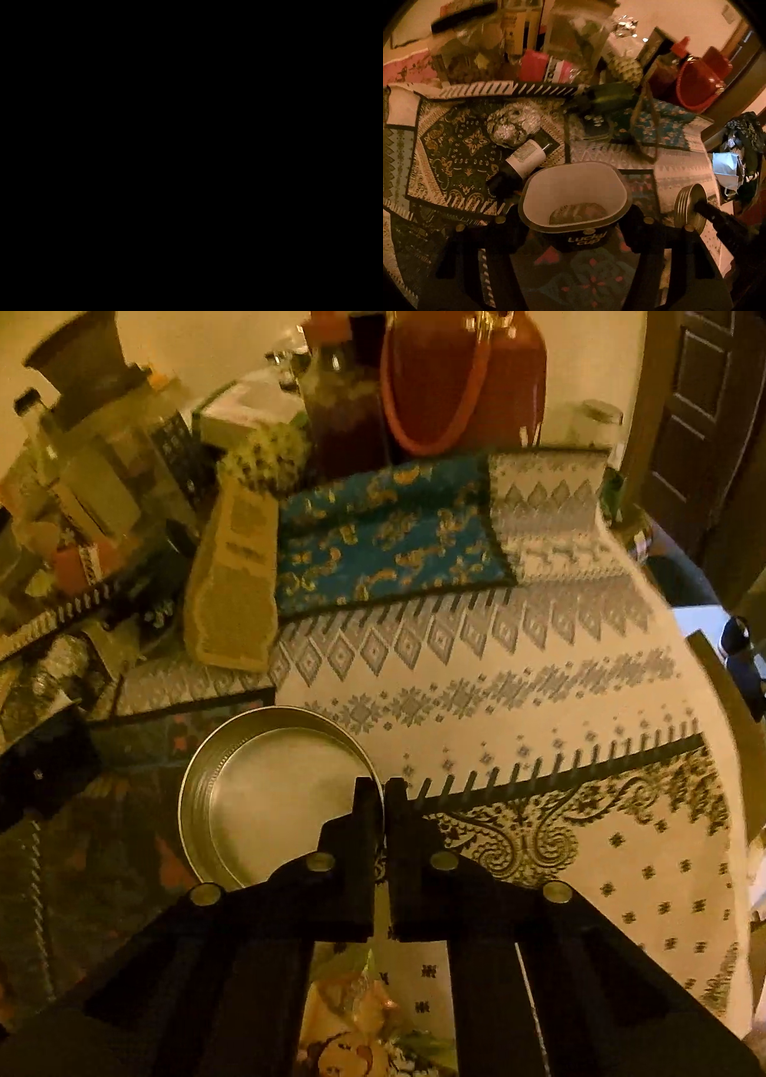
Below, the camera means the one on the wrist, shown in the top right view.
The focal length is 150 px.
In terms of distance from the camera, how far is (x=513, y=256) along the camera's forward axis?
11.1cm

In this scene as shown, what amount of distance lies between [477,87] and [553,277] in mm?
226

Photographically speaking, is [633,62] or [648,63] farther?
[648,63]

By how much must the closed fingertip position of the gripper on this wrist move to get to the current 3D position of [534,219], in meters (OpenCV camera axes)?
(-0.024, 0.005, -0.049)

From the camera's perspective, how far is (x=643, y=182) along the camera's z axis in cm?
18.2

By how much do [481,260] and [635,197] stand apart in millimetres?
196

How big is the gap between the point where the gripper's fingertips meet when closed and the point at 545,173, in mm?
40

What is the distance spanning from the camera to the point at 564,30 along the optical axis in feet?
0.67

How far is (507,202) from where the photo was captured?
0.451 feet

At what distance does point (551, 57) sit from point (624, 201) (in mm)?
181

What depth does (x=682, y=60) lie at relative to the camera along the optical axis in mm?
187

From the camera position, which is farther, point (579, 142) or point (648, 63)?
point (648, 63)

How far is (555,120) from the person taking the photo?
0.634 feet

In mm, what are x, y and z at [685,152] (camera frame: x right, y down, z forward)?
(225, -4, 237)

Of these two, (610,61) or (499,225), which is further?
(610,61)

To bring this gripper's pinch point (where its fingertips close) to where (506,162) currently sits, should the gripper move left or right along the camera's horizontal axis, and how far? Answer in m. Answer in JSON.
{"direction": "left", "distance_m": 0.065}

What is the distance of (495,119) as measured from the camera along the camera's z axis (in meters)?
0.15

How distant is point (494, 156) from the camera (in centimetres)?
15.5

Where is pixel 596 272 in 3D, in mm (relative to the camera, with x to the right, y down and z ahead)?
(24, 129, 120)

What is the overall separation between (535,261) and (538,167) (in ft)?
0.33

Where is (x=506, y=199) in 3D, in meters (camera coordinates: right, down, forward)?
(-0.071, 0.048, 0.138)

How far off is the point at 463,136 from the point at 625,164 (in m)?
0.22

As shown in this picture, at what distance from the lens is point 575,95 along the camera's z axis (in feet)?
0.62

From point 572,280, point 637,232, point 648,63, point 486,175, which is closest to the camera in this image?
point 637,232

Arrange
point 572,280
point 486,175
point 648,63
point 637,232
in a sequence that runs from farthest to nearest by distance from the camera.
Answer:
point 648,63
point 486,175
point 572,280
point 637,232

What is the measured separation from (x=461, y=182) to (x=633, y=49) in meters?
0.47

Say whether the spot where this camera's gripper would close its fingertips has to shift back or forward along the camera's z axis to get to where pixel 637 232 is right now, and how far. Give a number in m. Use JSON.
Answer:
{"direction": "back", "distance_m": 0.061}
